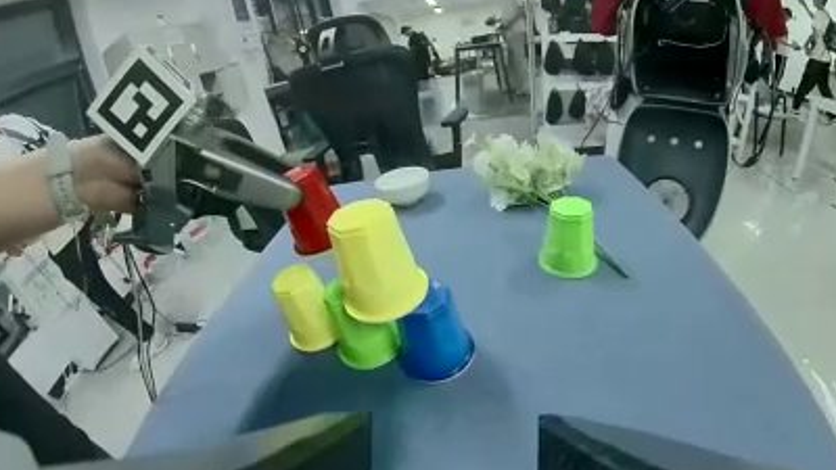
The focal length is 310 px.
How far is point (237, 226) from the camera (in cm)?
138.3
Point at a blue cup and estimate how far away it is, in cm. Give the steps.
Location: (433, 335)
Opposite edges: (401, 348), (462, 319)
Span in pixels = √((462 − 401)² + (348 − 319)²) = 68 px
Real span ≈ 6.0 cm
Distance from the camera = focal length × real span / span in pixels = 310 × 6.0 / 68 = 27.4 cm
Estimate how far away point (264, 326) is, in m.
0.372
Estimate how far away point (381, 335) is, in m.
0.299
